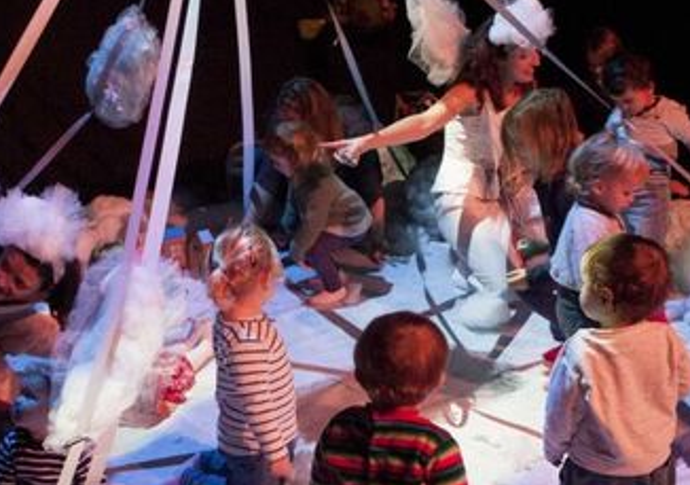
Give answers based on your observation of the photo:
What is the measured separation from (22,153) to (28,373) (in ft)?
8.89

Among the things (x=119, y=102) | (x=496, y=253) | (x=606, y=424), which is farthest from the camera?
(x=119, y=102)

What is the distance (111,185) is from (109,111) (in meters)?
0.72

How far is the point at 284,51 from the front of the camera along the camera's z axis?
20.8 feet

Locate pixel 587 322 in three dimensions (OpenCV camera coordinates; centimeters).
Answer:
(93, 31, 357)

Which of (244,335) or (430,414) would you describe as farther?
(430,414)

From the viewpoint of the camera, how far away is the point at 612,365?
2440 millimetres

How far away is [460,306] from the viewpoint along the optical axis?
4357mm

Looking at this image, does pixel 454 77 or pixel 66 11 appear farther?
pixel 66 11

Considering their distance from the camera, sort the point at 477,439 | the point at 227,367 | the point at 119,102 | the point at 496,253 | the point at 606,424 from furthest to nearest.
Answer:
1. the point at 119,102
2. the point at 496,253
3. the point at 477,439
4. the point at 227,367
5. the point at 606,424

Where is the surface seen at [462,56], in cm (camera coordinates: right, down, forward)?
(49, -78, 395)

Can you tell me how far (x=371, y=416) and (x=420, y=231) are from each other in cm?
306

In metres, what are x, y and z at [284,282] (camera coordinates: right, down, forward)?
(-0.31, 0.21, 4.75)

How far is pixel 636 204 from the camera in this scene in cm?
415

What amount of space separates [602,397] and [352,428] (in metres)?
0.74

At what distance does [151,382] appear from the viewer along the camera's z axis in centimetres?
347

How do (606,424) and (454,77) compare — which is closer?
(606,424)

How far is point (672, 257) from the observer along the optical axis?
4.49 meters

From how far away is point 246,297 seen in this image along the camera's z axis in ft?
9.34

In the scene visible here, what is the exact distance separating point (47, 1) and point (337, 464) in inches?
67.7

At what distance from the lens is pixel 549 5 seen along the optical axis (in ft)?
20.8

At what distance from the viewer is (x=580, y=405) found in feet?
8.12

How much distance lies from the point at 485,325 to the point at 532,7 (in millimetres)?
1411
